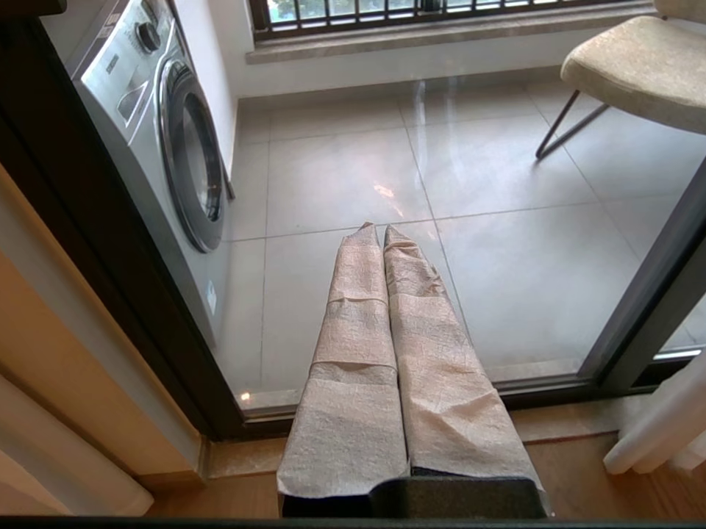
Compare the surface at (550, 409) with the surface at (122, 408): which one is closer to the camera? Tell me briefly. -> The surface at (122, 408) sits closer.
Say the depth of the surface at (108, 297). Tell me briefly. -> Its depth is about 72.7 cm.
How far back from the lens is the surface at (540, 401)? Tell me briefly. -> Approximately 121.4 cm.
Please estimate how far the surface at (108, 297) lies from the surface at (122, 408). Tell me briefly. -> It comes to 22.8 cm.
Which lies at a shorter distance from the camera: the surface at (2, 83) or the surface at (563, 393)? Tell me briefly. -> The surface at (2, 83) is in front.
